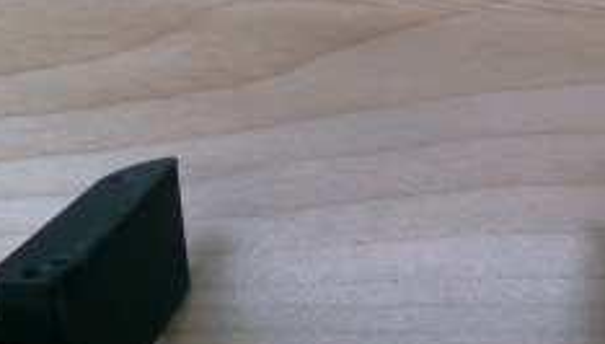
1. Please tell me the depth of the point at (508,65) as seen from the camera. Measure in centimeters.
12.1
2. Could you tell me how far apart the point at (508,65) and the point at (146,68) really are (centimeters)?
8.1
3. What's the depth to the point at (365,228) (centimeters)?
10.7
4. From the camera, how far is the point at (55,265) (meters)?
0.067
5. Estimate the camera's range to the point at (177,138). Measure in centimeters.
12.0
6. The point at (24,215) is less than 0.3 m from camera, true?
Yes.
